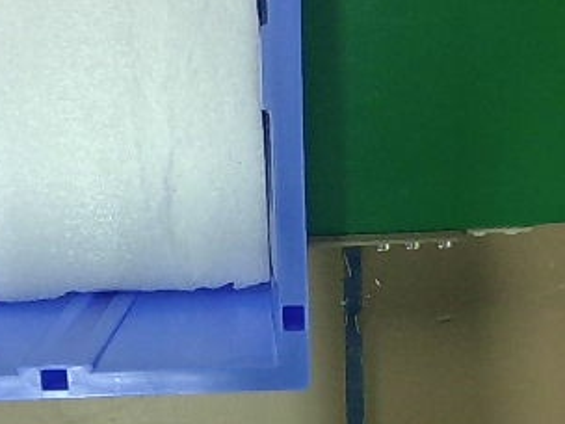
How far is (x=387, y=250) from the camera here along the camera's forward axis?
0.469 m

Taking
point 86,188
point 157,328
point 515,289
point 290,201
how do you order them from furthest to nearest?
point 515,289
point 86,188
point 157,328
point 290,201

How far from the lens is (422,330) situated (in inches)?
18.73

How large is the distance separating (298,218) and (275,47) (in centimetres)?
6.3

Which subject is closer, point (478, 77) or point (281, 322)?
point (281, 322)

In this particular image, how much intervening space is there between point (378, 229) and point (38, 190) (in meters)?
0.169

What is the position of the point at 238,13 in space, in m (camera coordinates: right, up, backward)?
(-0.021, 0.094, -0.419)

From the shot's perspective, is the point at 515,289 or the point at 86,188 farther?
the point at 515,289

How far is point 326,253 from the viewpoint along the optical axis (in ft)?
1.534

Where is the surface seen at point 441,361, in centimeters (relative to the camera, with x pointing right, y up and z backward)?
(8.8, -8.3, -47.8)

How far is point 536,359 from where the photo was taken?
0.481m

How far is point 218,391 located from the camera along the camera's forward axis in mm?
332

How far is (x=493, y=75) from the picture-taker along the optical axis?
0.391 meters

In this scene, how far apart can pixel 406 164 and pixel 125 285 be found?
15.3 centimetres

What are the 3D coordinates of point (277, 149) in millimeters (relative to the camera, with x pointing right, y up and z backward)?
(-2, 23, -325)

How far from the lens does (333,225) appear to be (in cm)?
39.4

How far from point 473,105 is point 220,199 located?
0.129m

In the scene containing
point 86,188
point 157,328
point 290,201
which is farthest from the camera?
point 86,188

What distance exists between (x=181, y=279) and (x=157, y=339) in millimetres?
67

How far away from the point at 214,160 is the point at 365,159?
0.260 feet

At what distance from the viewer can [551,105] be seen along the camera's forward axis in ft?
1.293

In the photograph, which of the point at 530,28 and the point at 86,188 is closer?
the point at 530,28

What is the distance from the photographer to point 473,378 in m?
0.481
